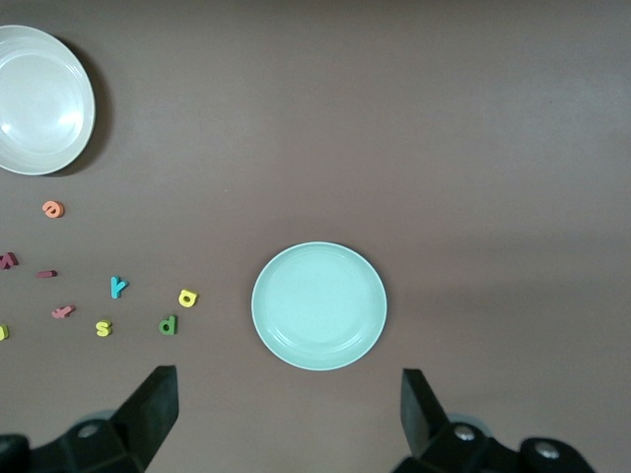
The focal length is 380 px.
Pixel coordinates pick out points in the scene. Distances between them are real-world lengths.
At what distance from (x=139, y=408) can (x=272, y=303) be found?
0.468m

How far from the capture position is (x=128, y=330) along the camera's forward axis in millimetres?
611

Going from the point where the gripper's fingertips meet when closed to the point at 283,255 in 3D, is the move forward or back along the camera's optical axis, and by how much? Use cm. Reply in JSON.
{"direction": "forward", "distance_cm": 39.2}

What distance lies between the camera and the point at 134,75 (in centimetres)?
54.2

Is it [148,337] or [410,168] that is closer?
[410,168]

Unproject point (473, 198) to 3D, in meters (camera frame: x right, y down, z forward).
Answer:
(0.224, -0.057, 0.548)

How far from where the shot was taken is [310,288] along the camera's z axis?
1.893 ft

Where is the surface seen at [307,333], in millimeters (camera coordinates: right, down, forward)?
(-17, 148, 591)

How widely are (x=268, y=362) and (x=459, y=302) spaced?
1.024 ft

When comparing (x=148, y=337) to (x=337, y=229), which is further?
(x=148, y=337)

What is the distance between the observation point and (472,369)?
1.943 ft

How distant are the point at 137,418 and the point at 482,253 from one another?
53.7cm

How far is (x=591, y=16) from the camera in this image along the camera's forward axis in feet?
1.644

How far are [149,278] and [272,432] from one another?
32.2 cm

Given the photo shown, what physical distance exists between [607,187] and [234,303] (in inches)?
22.51

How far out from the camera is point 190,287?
59.3cm

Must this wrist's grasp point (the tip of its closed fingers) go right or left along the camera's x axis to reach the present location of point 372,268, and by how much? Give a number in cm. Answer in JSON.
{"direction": "right", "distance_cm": 8.8}

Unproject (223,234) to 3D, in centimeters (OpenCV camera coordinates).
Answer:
(-14.3, -0.6, 57.5)

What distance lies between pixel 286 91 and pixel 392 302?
34.6cm

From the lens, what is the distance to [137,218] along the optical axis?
1.896ft

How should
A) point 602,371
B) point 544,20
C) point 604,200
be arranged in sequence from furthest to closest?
point 602,371 → point 604,200 → point 544,20

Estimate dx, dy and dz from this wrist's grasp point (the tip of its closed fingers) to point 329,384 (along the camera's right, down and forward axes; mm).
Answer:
(30, 175, 445)

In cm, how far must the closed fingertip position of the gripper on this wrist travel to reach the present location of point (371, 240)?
41.5

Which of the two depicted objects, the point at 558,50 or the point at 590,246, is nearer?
the point at 558,50

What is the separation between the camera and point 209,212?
0.571m

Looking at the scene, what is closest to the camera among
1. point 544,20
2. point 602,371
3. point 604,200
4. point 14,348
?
point 544,20

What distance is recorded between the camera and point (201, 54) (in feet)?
1.747
